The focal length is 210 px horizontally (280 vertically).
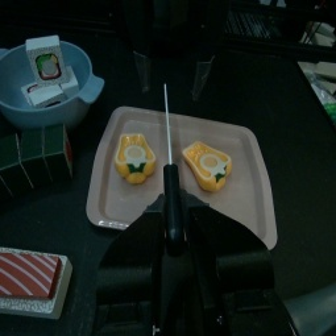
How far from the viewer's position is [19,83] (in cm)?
28.6

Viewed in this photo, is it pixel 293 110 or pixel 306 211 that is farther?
pixel 293 110

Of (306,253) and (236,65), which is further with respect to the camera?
(236,65)

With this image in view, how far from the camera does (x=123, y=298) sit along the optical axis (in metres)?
0.069

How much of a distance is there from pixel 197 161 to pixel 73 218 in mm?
158

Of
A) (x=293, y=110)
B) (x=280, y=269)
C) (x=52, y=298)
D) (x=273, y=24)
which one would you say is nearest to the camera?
(x=52, y=298)

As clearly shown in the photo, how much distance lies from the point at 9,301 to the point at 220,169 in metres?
0.231

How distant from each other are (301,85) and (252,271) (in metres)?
0.461

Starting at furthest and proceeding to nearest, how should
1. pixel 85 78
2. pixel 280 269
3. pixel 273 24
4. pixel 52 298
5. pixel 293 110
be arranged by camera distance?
pixel 273 24 > pixel 293 110 > pixel 85 78 > pixel 280 269 > pixel 52 298

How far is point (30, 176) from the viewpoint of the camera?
9.05 inches

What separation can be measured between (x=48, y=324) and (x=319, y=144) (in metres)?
0.418

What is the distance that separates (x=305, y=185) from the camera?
0.967 feet

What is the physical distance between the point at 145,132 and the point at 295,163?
0.763ft

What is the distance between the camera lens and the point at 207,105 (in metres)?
0.358

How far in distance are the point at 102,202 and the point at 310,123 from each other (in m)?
0.367

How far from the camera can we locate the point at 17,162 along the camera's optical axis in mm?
214

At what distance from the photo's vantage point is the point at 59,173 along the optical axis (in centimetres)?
24.3

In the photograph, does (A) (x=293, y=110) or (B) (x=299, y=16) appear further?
(B) (x=299, y=16)

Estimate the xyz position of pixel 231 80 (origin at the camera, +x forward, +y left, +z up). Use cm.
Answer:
(40.4, -12.4, 12.8)

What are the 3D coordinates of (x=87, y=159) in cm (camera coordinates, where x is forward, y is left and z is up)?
(27.4, 10.7, 0.9)

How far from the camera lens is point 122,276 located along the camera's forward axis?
70 millimetres

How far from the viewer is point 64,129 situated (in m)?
0.243

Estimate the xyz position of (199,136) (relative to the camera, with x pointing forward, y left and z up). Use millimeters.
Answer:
(318, -49, 36)
